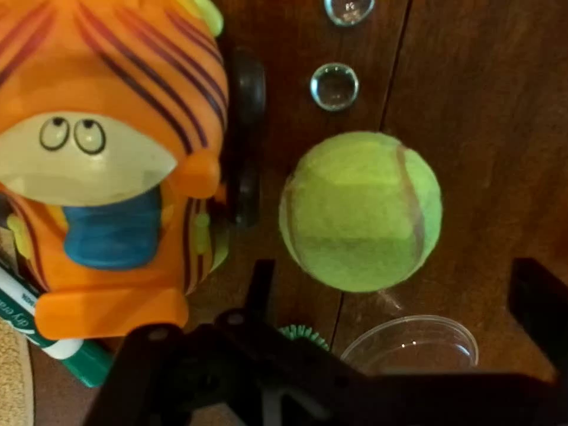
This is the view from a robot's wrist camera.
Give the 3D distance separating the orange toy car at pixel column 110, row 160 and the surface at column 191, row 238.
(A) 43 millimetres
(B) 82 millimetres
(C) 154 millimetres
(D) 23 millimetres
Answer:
(A) 43 millimetres
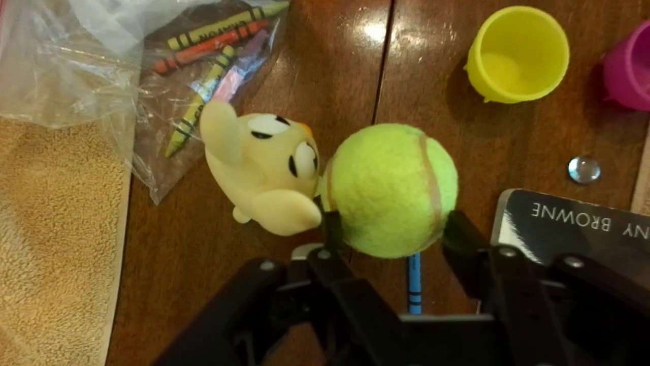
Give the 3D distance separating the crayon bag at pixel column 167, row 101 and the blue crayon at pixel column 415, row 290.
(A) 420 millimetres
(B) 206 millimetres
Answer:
(B) 206 millimetres
